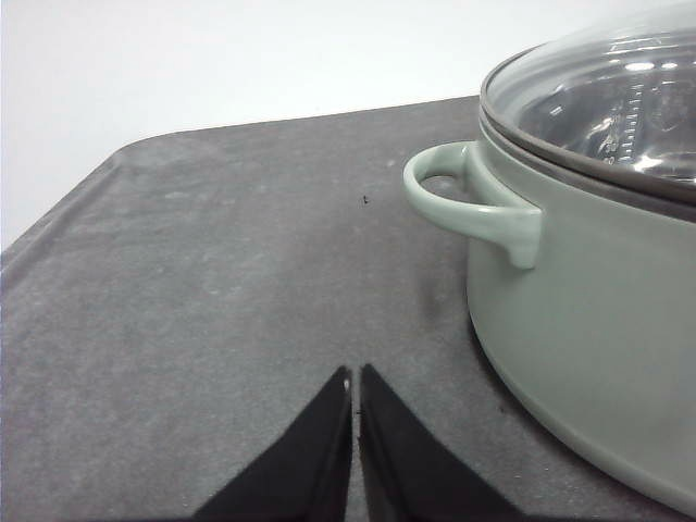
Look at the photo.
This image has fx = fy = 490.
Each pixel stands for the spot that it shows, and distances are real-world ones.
A straight line from pixel (253, 207) to pixel (359, 353) would be 252 mm long.
Judging by eye, pixel (134, 474) is 252 mm from the camera.
The Euclidean distance from pixel (134, 474) to pixel (392, 177) measures 361 mm.
The distance between the camera and pixel (359, 353) comes out to 301 mm.
Between pixel (195, 101) and pixel (171, 456), the object deeper in the scene is pixel (195, 101).
The z-distance from the camera to pixel (392, 177) is 517 mm.
The camera sees pixel (253, 207) at a depth of 500 mm.
